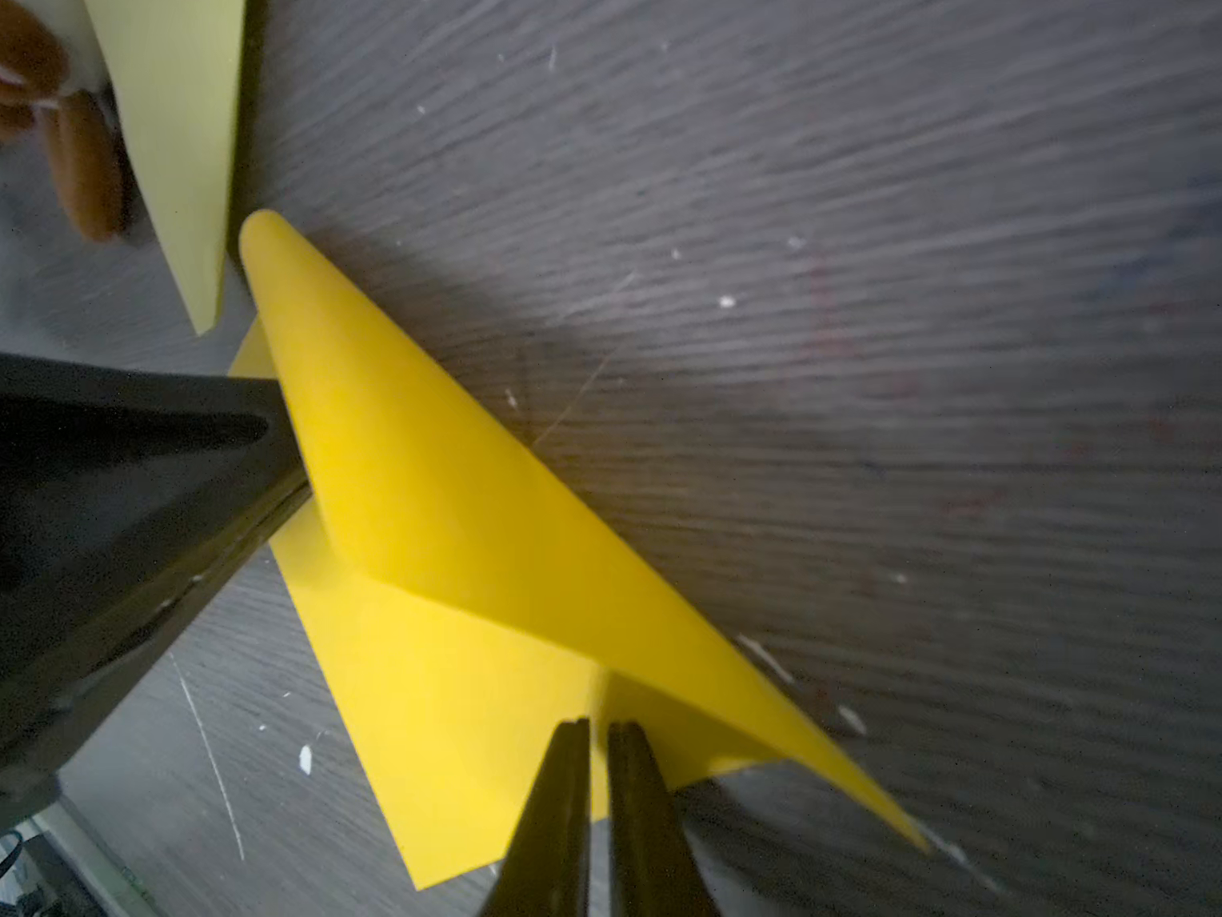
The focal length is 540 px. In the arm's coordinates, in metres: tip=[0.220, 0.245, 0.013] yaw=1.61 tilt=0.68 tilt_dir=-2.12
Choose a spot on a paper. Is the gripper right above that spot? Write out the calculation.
Paper: at (165, 5)
Where the gripper would land: (612, 747)
Gap right in the image ≈ -0.126 m
Gap up in the image ≈ 0.148 m
Image right, in the arm's axes = (cos(yaw), sin(yaw)) = (cos(1.61), sin(1.61)) = (-0.039, 0.999)
Image up, in the arm's axes = (-sin(yaw), cos(yaw)) = (-0.999, -0.039)
Move = gap right × image right + gap up × image up = -0.126 × (-0.039, 0.999) + 0.148 × (-0.999, -0.039) = (-0.143, -0.132) m
New position = tip + move = (0.220, 0.245) + (-0.143, -0.132) = (0.077, 0.113) m
Distance to move = √((-0.143)² + (-0.132)²) = 0.195 m
Lined up (within 0.02 m)? 0.195 ≥ 0.02, so no
